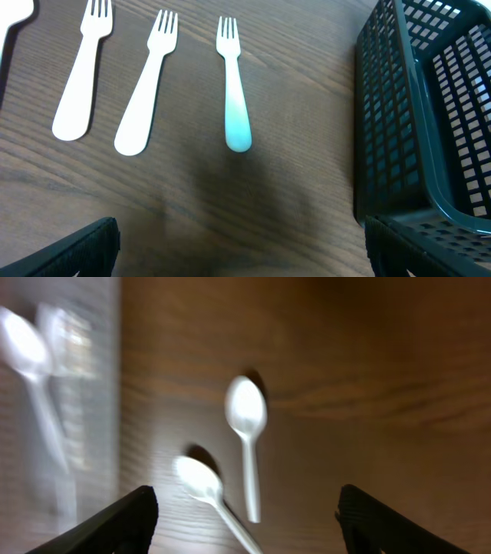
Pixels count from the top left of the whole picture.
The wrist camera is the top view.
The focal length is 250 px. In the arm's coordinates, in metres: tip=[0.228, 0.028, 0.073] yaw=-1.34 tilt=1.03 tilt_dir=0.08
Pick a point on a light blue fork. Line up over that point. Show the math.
Light blue fork: at (234, 100)
Spot straight below the gripper: (212, 255)
Offset right in the picture ~ 0.009 m
Offset up in the picture ~ 0.133 m
Picture right, in the arm's axes = (cos(yaw), sin(yaw)) = (cos(-1.34), sin(-1.34)) = (0.229, -0.973)
Picture up, in the arm's axes = (-sin(yaw), cos(yaw)) = (0.973, 0.229)
Move = offset right * picture right + offset up * picture up = 0.009 * (0.229, -0.973) + 0.133 * (0.973, 0.229) = (0.131, 0.022) m
Target = tip + move = (0.228, 0.028) + (0.131, 0.022) = (0.359, 0.050) m
Distance to move = sqrt(0.131**2 + 0.022**2) = 0.133 m
Already lined up (within 0.02 m)? 0.133 >= 0.02, so no
